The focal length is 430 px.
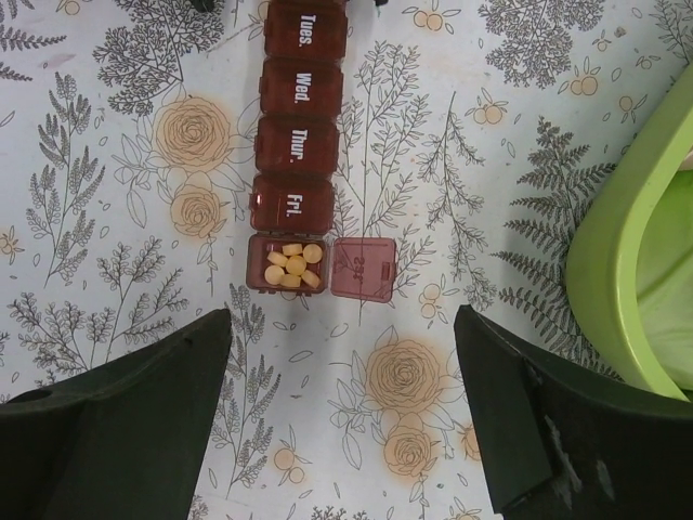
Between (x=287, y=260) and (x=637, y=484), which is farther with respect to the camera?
(x=287, y=260)

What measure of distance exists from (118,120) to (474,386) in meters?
0.216

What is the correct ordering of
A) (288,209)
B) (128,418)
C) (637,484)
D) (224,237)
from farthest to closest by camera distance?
1. (224,237)
2. (288,209)
3. (128,418)
4. (637,484)

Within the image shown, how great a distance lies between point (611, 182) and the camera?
0.214m

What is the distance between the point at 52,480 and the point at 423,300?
0.191 metres

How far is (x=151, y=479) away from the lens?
9.1 cm

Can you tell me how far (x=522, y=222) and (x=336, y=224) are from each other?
0.104 m

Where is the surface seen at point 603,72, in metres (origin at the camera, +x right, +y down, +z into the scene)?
(0.148, -0.111, 0.242)

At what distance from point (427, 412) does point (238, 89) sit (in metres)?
0.202

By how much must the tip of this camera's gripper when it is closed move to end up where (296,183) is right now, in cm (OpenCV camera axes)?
(-2.3, -5.8, 5.5)

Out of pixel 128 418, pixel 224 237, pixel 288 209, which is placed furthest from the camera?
pixel 224 237

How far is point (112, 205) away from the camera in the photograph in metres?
0.221

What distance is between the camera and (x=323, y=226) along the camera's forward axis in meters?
0.205

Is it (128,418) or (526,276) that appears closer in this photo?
(128,418)

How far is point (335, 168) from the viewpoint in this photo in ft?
0.686

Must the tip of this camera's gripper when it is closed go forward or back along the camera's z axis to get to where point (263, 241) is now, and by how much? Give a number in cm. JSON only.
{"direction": "forward", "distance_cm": 5.8}

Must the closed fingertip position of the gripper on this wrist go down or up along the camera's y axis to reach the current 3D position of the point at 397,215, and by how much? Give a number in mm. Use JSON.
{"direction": "up", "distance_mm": 46}

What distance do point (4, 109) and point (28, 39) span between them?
0.039m

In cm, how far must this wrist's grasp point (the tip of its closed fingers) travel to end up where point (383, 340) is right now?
8.7

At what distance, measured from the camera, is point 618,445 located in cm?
6.2

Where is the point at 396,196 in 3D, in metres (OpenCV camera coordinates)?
(0.027, -0.037, 0.232)

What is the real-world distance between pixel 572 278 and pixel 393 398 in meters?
0.111

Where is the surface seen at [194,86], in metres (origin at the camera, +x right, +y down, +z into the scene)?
(-0.081, -0.095, 0.225)

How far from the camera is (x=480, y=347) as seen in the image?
124 mm

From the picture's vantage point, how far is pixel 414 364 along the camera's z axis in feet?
0.759

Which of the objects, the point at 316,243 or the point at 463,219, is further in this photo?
the point at 463,219

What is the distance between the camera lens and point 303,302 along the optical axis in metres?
0.228
